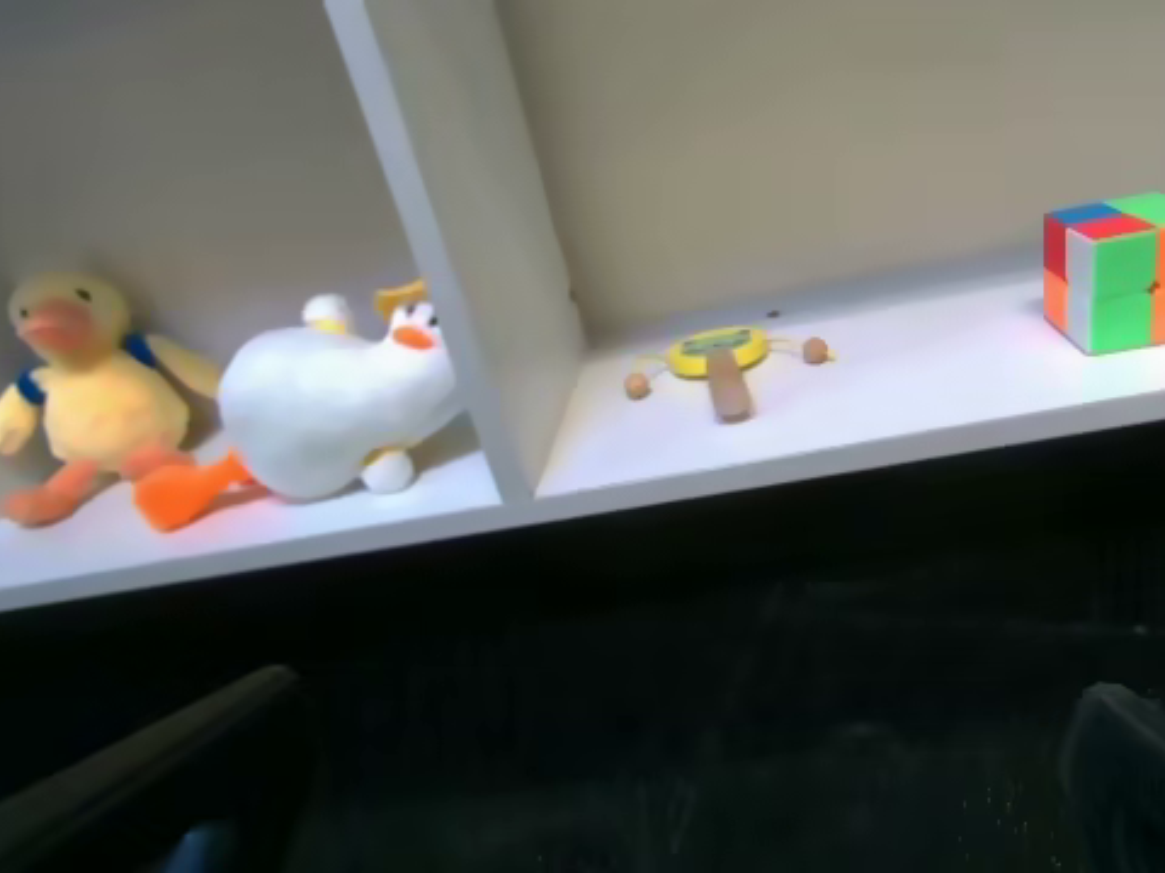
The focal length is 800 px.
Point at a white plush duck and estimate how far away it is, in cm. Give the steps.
Pixel: (336, 398)
Edge pixels: (277, 331), (305, 498)
Size in pixels = √((305 − 277)² + (498 − 331)²) = 169 px
True size ≈ 7.3 cm
Depth = focal length × true size / size in pixels = 800 × 7.3 / 169 = 34.6 cm
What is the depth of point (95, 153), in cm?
42.0
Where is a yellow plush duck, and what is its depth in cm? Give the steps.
Pixel: (103, 401)
Edge pixels: (81, 502), (122, 297)
Size in pixels = √((122 − 81)² + (502 − 297)²) = 209 px
True size ≈ 11.2 cm
Depth = focal length × true size / size in pixels = 800 × 11.2 / 209 = 42.9 cm
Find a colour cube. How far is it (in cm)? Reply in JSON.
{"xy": [1134, 246], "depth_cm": 30.4}
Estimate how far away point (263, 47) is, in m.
0.399
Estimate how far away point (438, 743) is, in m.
0.335
